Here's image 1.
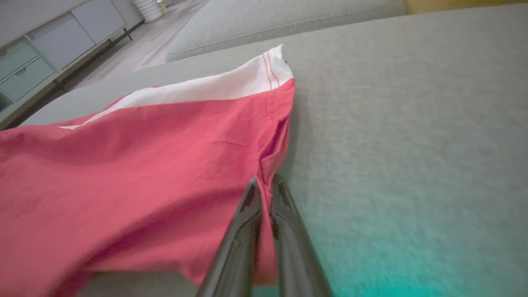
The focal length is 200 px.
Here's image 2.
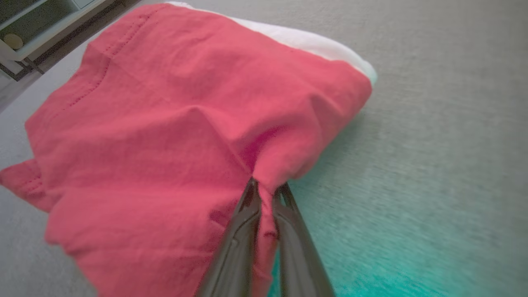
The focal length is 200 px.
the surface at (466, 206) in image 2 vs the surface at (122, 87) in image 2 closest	the surface at (466, 206) in image 2
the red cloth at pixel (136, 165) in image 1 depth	5.7 inches
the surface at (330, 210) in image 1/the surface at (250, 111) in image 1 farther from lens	the surface at (250, 111) in image 1
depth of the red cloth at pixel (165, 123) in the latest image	4.1 inches
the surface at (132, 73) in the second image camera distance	4.8 inches
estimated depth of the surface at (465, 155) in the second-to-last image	3.6 inches
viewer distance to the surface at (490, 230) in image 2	3.0 inches
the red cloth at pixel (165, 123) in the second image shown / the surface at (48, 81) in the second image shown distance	13.6 inches
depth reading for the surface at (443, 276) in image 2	2.9 inches
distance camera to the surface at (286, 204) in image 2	3.1 inches
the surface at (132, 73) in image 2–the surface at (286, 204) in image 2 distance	4.7 inches
